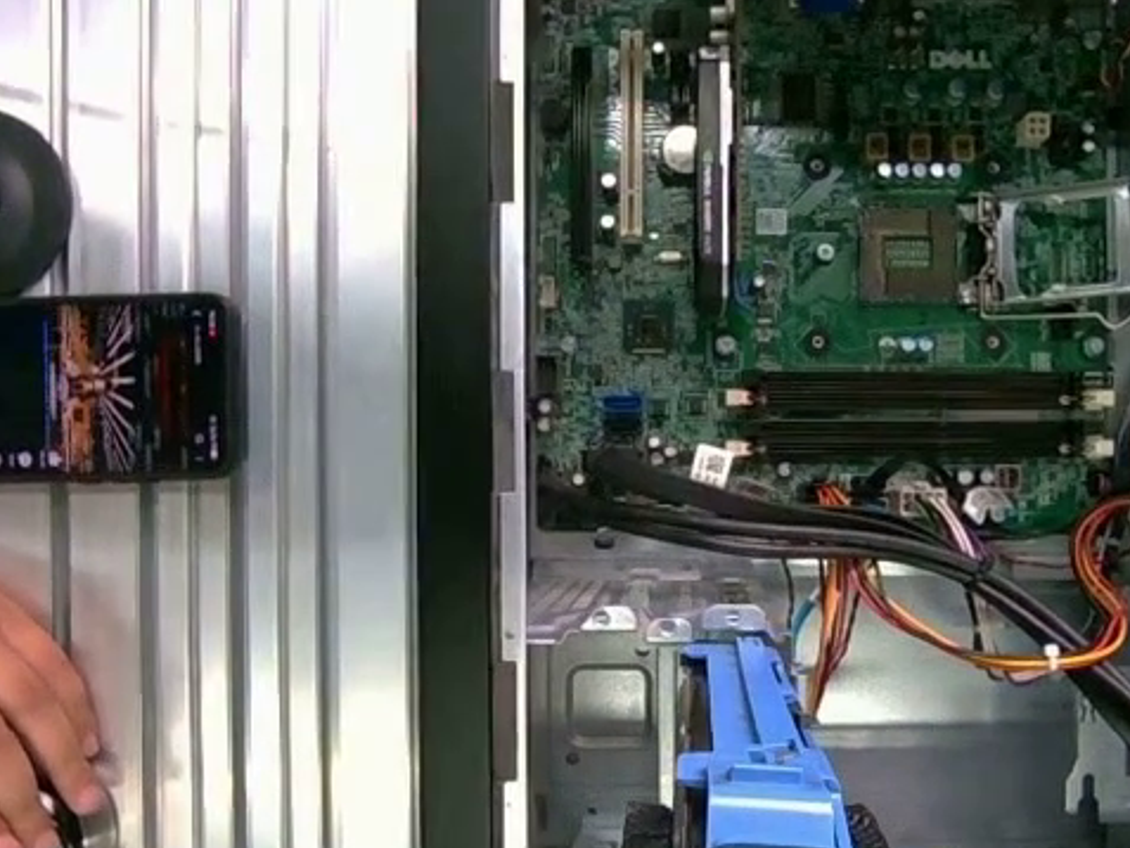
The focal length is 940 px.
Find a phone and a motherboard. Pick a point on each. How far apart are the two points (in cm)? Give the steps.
Phone: pixel (62, 389), depth: about 39.9 cm
Motherboard: pixel (825, 188), depth: about 39.7 cm
Offset across the image: about 33.8 cm
Depth offset = 39.9 - 39.7 = 0.2 cm
Distance = sqrt(offset across the image^2 + depth offset^2) = sqrt(33.8^2 + 0.2^2) = 33.8 cm
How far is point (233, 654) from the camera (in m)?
0.412
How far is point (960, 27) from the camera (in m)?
0.398
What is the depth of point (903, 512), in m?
0.374
